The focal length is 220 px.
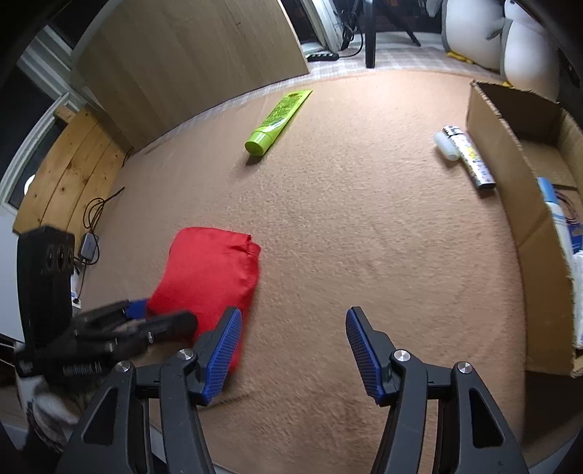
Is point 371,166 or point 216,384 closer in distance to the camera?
point 216,384

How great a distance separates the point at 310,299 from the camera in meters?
0.177

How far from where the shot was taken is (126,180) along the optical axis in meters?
0.466

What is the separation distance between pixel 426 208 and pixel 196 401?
0.203 m

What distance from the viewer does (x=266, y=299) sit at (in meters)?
0.192

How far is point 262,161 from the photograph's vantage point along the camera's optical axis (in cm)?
26.0

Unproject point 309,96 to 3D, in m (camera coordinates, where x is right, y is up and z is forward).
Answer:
(0.026, 0.241, 0.285)

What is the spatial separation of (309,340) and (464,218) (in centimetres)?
16.6

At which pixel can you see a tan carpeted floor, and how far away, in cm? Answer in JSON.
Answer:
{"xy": [364, 226], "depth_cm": 18.2}

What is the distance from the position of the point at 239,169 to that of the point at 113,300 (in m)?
0.315

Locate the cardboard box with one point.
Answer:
(510,153)

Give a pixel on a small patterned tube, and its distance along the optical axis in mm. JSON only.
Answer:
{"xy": [470, 160], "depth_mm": 150}

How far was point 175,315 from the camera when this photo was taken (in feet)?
0.475

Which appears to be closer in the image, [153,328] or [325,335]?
[153,328]

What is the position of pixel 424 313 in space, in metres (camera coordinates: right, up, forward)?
(0.096, -0.044, 0.140)

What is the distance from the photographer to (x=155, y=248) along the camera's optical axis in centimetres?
28.6

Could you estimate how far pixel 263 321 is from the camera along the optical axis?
18.5cm

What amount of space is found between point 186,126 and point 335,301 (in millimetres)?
506

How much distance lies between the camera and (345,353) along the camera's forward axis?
15.2 cm

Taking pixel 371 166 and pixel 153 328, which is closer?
pixel 153 328
